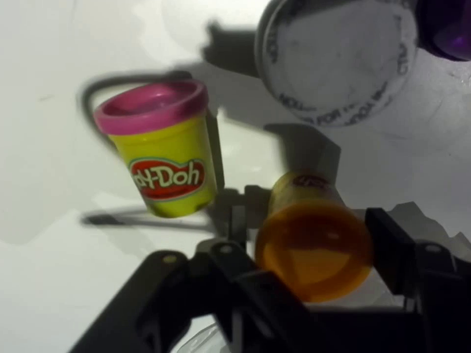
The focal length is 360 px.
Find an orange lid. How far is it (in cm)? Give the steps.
Location: (314, 241)
Endpoints: (275, 213), (360, 283)
Apparent size = sqrt((360 - 275)^2 + (283 - 213)^2) = 110 px
Actual size ≈ 4.8 cm
Depth = focal length * actual size / apparent size = 360 * 4.8 / 110 = 15.7 cm
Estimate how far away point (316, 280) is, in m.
0.157
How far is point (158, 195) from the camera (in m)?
0.167
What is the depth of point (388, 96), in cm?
9.8
